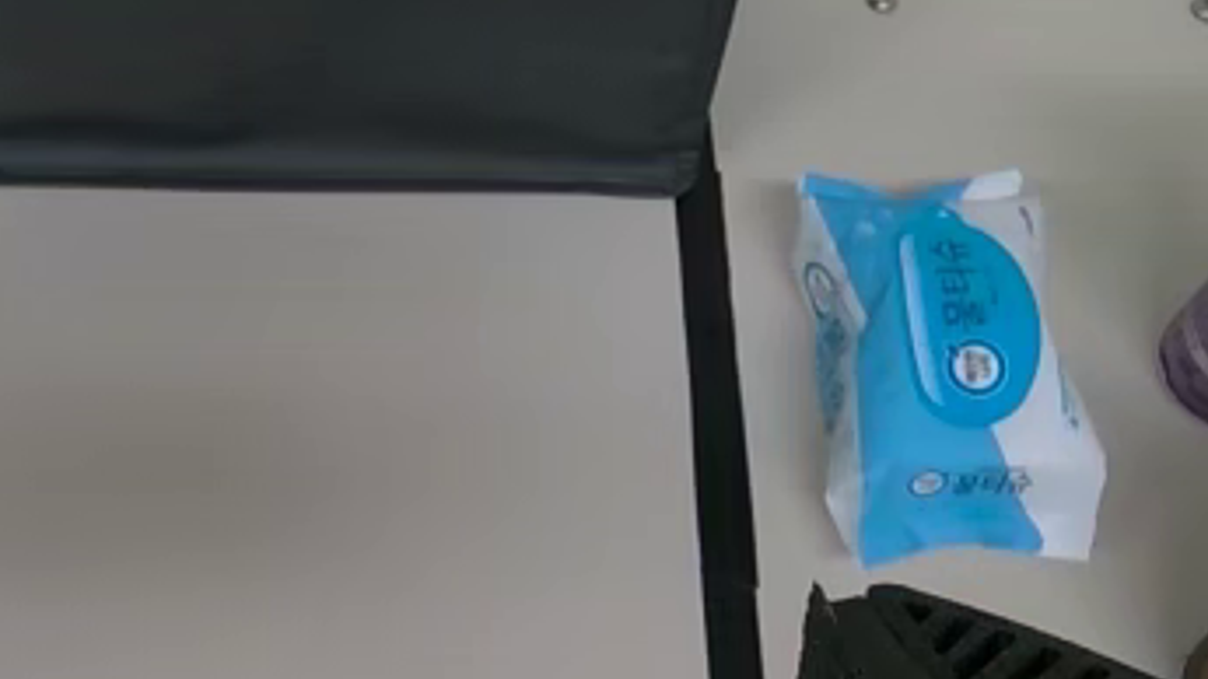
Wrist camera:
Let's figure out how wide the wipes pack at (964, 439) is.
My estimate is 8 cm.
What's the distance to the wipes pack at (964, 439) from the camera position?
Depth: 44 cm.
